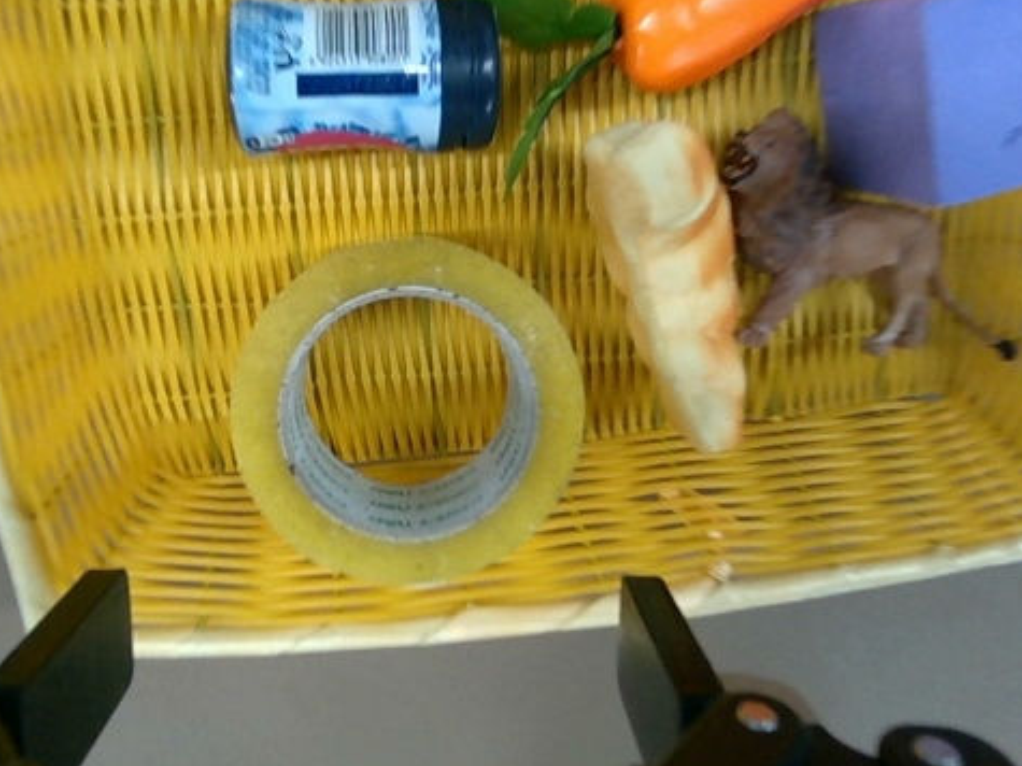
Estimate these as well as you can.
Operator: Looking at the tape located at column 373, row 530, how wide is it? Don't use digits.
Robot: Eleven centimetres
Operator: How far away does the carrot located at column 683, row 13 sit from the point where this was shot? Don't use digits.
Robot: Twenty-six centimetres
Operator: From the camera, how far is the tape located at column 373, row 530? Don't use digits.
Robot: Twenty-seven centimetres
